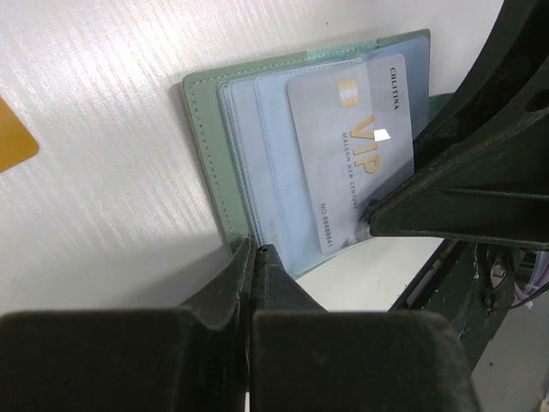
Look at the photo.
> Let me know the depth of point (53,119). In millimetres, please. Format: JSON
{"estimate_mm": 105}
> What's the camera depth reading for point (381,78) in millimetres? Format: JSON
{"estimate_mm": 148}
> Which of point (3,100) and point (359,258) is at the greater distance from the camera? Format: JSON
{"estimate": "point (359,258)"}
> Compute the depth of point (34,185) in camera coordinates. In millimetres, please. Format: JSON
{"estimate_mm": 104}
